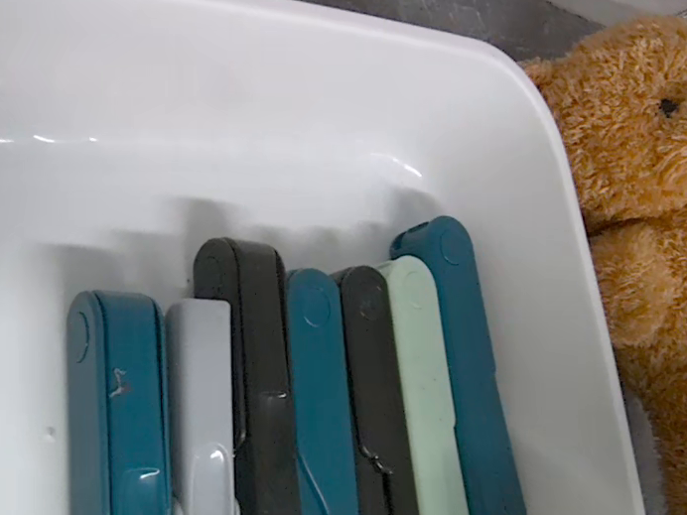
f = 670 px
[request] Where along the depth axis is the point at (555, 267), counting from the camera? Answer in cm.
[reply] 34.4 cm.
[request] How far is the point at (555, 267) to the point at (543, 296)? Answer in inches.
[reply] 0.5 in.
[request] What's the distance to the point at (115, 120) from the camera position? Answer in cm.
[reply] 25.3 cm.
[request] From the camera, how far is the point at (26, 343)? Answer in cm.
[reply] 21.3 cm.
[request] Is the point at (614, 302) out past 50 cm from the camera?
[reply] Nope.
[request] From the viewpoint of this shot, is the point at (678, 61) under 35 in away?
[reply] Yep.
